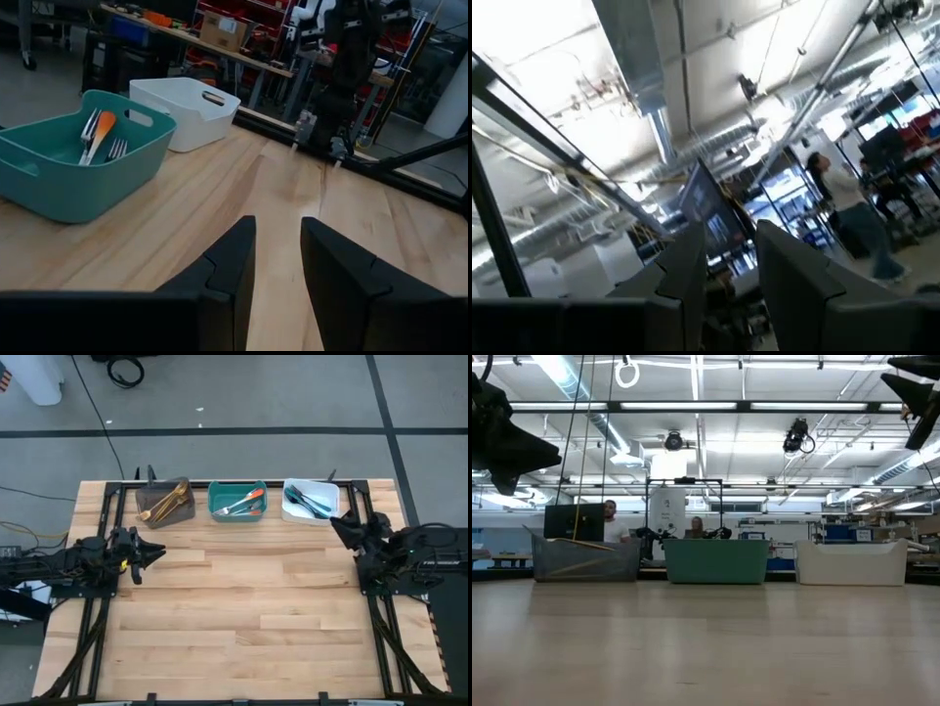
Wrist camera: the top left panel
Question: how far away is the spot at (x=221, y=162) from the camera in this shot
Answer: The camera is 570 mm from the spot at (x=221, y=162).

Question: Say the depth of the spot at (x=12, y=275).
Answer: Looks like 267 mm.

Question: Is the spot at (x=264, y=68) further away from the camera than the spot at (x=88, y=148)? True or false?
Answer: True

